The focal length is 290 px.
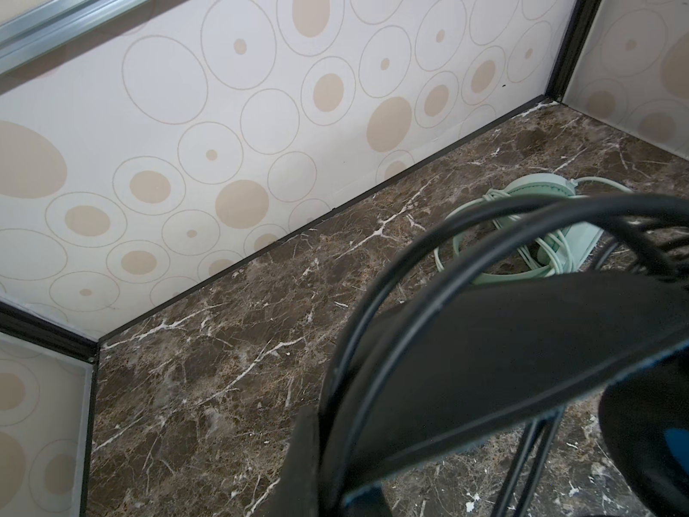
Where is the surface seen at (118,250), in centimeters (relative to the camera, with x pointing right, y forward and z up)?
(-41.2, 49.8, 1.4)

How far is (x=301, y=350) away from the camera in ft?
1.567

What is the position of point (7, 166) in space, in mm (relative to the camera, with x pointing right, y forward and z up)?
(-448, 354, 115)

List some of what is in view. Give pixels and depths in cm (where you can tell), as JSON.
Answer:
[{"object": "black frame strip", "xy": [325, 216], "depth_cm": 64.4}, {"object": "mint-green headphones", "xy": [538, 188]}]

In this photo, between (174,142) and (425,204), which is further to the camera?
(425,204)

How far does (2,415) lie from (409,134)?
2.795 ft

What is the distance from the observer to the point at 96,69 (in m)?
0.339

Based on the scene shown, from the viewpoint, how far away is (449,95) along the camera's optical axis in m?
0.616

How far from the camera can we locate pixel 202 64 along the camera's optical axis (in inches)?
15.23

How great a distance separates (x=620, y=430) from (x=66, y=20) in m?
0.537

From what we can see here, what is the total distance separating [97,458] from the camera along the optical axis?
1.457 ft

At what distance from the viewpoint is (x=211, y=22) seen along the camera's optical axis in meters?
0.363

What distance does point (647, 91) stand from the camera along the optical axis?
592 millimetres

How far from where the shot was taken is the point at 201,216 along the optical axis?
533 mm

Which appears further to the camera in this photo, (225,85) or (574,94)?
(574,94)

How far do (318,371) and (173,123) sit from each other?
416 millimetres

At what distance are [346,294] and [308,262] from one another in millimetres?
105

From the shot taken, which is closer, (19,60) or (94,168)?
(19,60)
